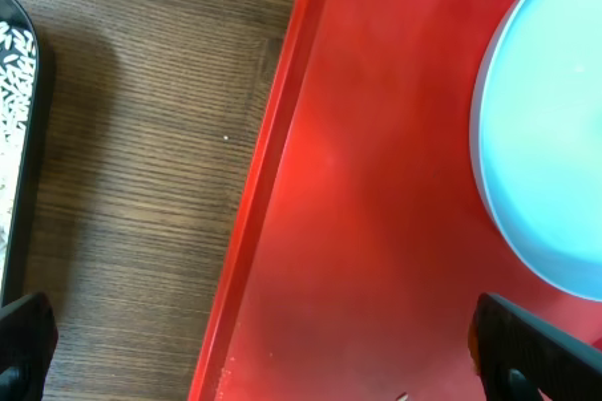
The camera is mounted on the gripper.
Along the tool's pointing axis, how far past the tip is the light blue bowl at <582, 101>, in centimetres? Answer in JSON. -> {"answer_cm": 13.6}
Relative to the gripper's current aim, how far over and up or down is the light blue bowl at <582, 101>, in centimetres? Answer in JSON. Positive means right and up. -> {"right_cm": 16.0, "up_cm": 0.6}
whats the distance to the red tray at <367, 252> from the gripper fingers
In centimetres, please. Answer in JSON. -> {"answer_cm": 12.9}
